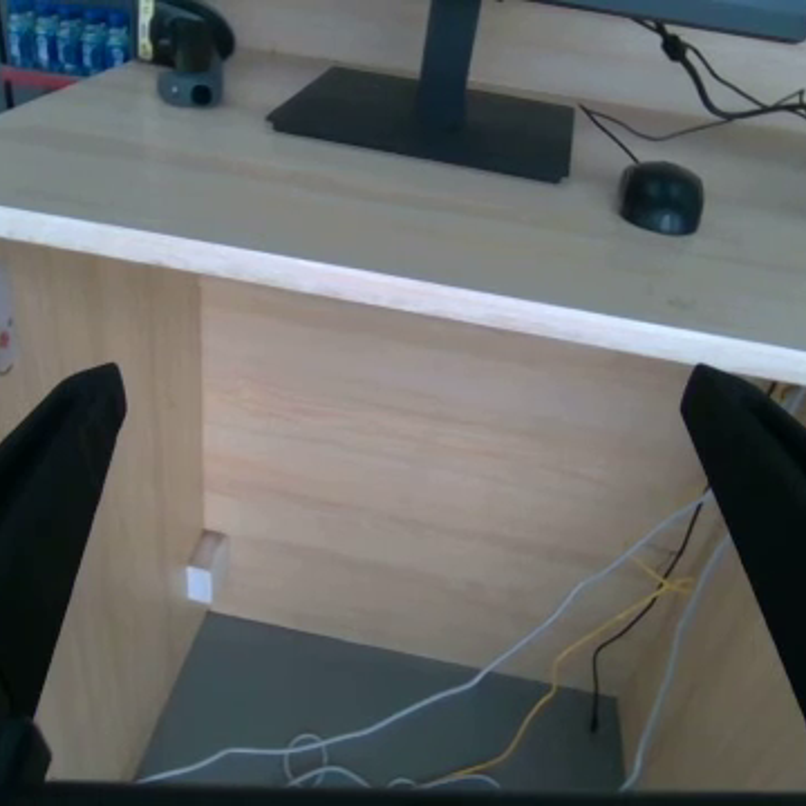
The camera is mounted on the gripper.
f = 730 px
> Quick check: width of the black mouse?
4.9cm
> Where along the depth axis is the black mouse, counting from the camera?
44.9cm
